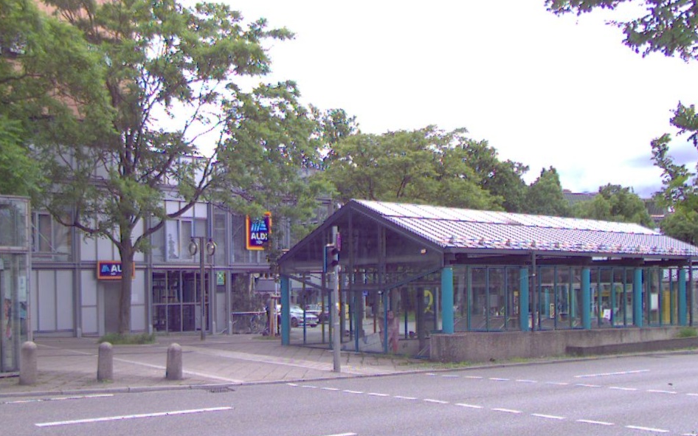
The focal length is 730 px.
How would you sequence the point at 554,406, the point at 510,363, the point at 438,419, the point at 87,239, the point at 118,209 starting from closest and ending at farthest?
the point at 438,419, the point at 554,406, the point at 510,363, the point at 118,209, the point at 87,239

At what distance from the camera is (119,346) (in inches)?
823

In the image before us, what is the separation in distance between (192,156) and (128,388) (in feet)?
56.2

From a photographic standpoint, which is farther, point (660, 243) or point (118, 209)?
point (660, 243)

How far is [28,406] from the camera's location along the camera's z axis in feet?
33.0

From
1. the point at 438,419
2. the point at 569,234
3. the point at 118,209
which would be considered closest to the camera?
the point at 438,419

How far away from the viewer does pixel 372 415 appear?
952 cm

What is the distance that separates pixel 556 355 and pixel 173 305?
68.5ft

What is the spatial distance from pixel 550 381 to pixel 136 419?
806cm

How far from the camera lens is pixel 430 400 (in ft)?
36.1

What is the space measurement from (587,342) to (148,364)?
551 inches

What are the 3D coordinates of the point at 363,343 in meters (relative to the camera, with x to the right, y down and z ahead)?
(0.42, 3.73, 22.49)

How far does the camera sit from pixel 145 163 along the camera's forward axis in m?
26.5

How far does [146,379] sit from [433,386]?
541 centimetres

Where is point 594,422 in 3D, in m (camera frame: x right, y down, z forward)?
(2.94, 2.39, 9.04)

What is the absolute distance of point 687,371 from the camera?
52.7 feet

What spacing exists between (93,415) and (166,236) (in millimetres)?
23934

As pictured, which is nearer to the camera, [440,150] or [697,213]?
[697,213]

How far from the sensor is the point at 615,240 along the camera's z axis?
27.1 m

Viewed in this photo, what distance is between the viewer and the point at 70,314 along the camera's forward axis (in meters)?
28.8

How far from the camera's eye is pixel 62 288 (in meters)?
28.7

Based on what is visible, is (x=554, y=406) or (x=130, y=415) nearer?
(x=130, y=415)

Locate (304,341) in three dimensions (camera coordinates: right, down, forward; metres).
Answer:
(-1.50, 3.90, 23.75)
